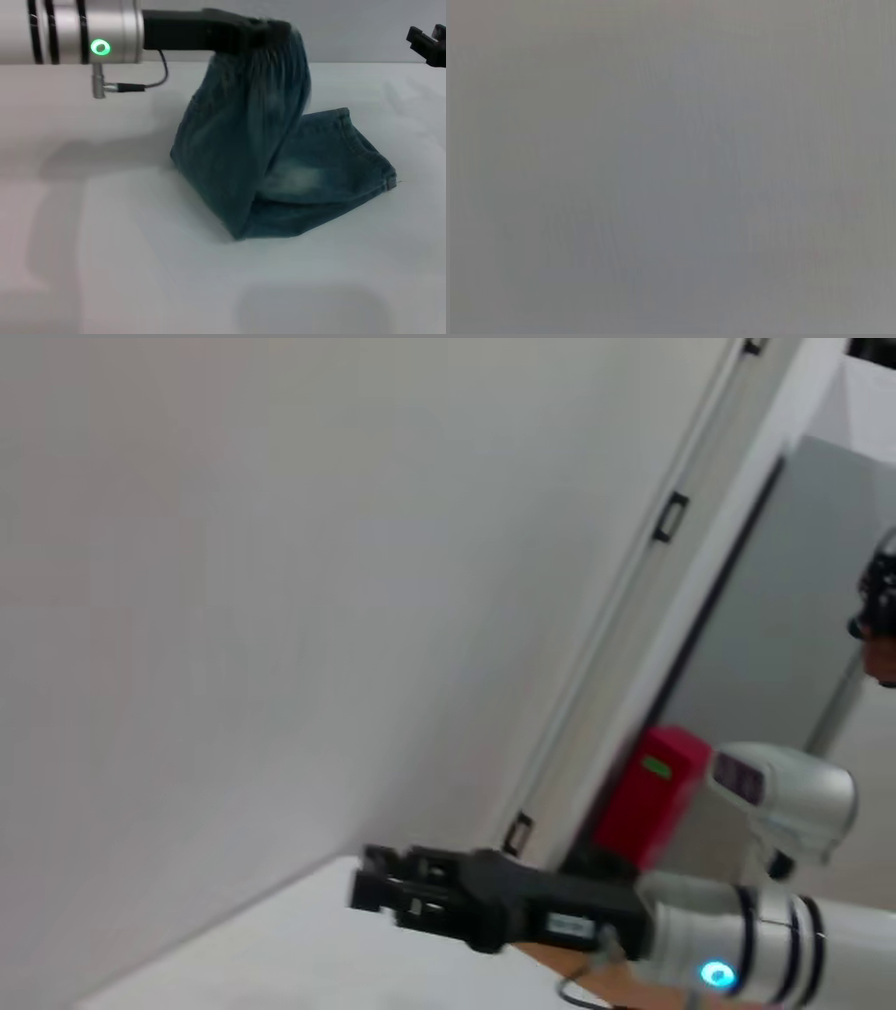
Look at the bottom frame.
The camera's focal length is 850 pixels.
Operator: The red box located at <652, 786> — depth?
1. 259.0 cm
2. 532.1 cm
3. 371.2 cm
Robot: 1. 259.0 cm
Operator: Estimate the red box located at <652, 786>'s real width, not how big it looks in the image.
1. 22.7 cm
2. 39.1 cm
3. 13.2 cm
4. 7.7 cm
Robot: 1. 22.7 cm
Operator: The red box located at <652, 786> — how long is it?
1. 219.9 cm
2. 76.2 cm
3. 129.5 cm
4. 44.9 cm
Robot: 4. 44.9 cm
